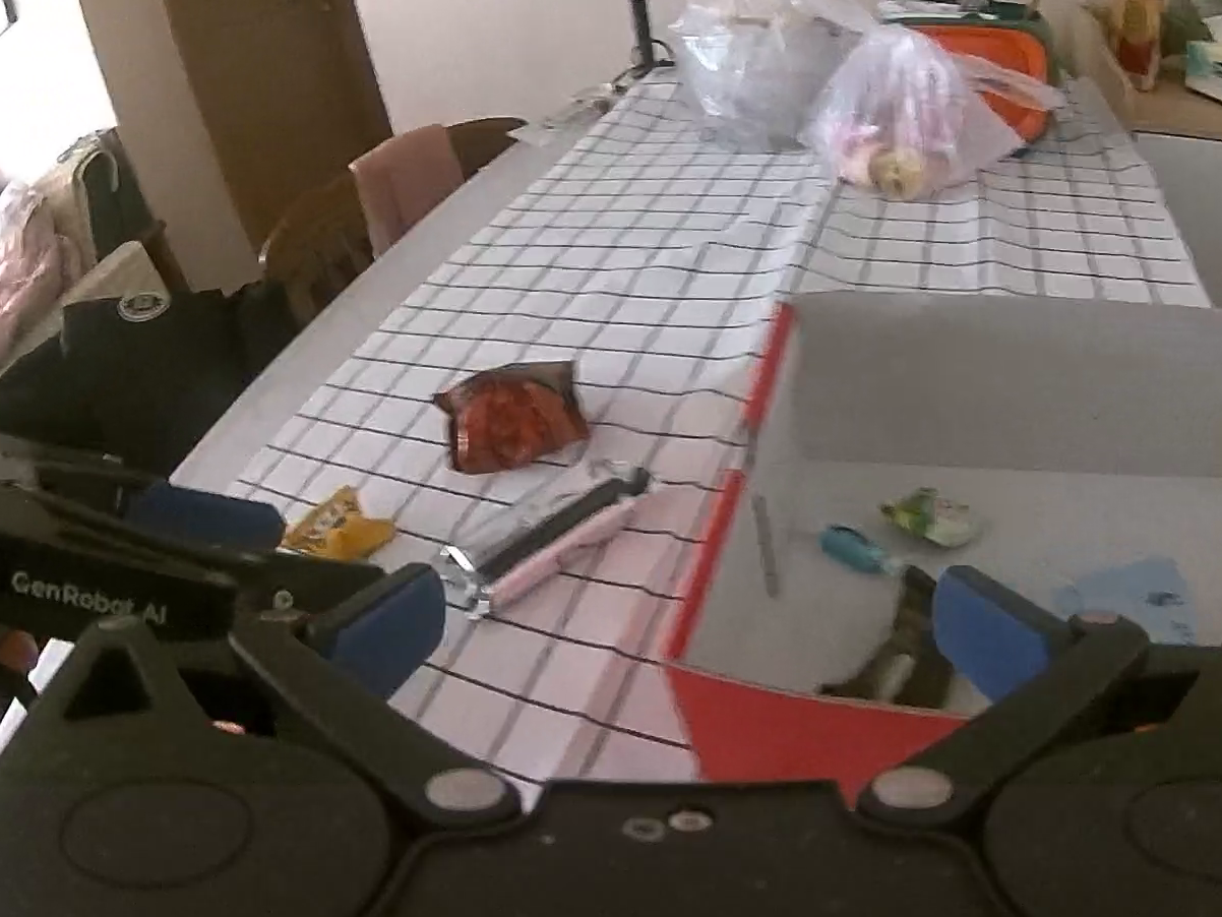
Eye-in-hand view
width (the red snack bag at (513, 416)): 3.1 in
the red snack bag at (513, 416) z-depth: 17.5 in
